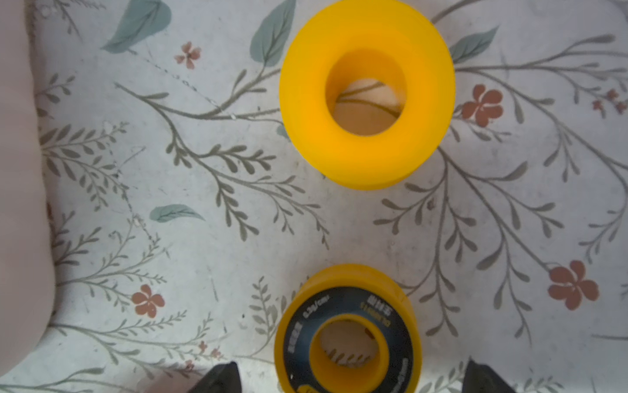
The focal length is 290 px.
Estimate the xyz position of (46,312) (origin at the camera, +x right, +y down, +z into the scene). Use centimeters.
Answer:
(-11.2, 4.7, 13.7)

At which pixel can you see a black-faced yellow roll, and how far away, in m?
(297, 345), 0.105 m

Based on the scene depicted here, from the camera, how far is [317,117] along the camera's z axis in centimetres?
10.0

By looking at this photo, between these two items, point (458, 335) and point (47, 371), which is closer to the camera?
point (458, 335)

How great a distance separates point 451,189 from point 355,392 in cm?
8.2

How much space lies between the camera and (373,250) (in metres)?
0.120

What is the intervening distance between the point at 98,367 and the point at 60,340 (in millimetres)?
22

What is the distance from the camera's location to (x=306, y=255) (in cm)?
12.6

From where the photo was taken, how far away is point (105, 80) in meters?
0.146

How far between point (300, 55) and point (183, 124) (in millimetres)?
65

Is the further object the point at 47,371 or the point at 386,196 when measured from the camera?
the point at 47,371

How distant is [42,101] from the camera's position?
151mm

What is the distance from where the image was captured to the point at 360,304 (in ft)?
0.333

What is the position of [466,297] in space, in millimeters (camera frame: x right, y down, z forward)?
(63, 39, 112)

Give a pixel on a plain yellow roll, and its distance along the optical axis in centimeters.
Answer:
[301, 91], 10.1 centimeters

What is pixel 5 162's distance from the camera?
0.127 m

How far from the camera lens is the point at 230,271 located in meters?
0.132

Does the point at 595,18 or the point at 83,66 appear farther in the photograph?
the point at 83,66

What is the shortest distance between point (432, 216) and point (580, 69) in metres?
0.079
